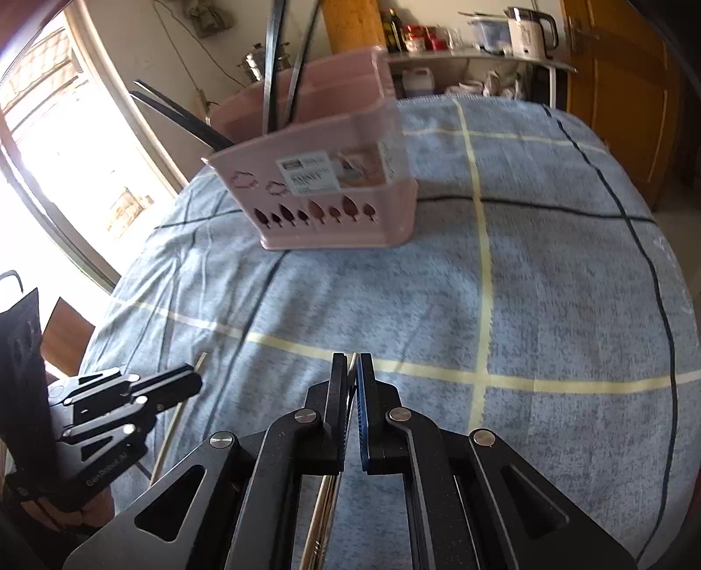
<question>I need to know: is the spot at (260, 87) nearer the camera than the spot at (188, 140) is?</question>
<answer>Yes</answer>
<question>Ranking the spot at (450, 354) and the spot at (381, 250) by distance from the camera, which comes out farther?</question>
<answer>spot at (381, 250)</answer>
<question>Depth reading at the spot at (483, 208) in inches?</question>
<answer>7.8</answer>
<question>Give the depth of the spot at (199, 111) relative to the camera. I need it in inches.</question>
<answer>42.4</answer>
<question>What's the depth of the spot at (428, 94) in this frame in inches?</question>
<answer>41.5</answer>
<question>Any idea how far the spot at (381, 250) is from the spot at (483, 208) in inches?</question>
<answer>3.8</answer>
